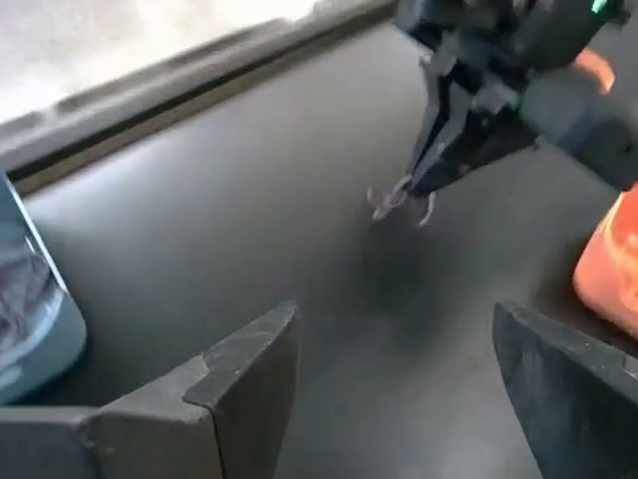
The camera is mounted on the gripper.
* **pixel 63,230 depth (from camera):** 32.3 centimetres
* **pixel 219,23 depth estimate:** 184.9 centimetres
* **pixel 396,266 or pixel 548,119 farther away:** pixel 396,266
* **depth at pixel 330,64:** 42.5 centimetres
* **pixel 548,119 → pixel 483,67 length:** 5.3 centimetres
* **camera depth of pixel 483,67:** 21.8 centimetres
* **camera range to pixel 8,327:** 27.0 centimetres
